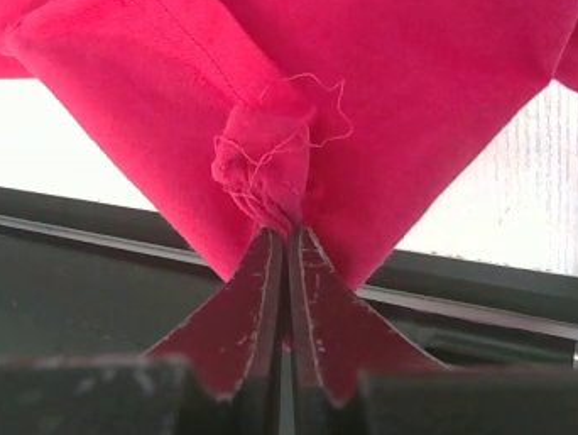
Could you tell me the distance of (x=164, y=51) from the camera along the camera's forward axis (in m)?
0.194

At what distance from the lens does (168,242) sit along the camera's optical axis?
1.195 ft

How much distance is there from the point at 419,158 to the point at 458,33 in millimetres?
40

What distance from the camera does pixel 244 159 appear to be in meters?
0.153

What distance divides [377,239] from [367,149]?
26 millimetres

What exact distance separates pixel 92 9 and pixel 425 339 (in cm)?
20.3

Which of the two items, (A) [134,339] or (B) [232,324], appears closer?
(B) [232,324]

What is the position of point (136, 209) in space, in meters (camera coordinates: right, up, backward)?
(-0.082, 0.005, -0.356)

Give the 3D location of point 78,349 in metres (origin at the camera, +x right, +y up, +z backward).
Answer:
(-0.143, -0.089, -0.455)

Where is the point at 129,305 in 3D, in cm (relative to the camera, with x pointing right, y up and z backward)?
(-9.5, -5.2, -39.9)

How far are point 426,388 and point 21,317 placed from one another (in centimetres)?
48.0

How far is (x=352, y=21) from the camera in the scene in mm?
193

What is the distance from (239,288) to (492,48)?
0.384ft

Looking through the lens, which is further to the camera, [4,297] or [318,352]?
[4,297]

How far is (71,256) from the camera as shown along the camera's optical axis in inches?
15.78

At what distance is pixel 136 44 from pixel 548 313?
0.202m

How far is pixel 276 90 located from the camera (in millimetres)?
181

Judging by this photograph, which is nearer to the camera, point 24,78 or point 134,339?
point 24,78

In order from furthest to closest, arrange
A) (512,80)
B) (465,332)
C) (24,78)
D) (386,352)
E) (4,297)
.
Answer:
(4,297) → (24,78) → (465,332) → (512,80) → (386,352)

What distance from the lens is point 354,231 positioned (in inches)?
6.35

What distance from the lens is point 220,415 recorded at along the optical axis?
0.043m

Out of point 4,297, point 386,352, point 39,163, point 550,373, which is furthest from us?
point 4,297

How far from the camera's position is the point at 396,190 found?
0.172 m
